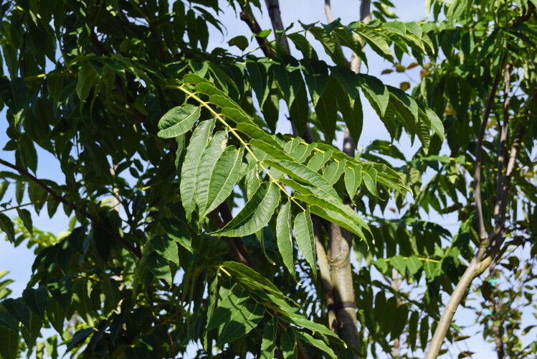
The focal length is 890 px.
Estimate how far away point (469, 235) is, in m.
1.69
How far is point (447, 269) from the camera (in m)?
1.66
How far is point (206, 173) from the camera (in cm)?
102.9
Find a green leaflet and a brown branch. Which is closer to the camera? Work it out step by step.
Green leaflet: pixel (193, 164), depth ≈ 105.3 cm
Brown branch: pixel (480, 151), depth ≈ 159.8 cm
Depths: 105.3 < 159.8
Closer: green leaflet
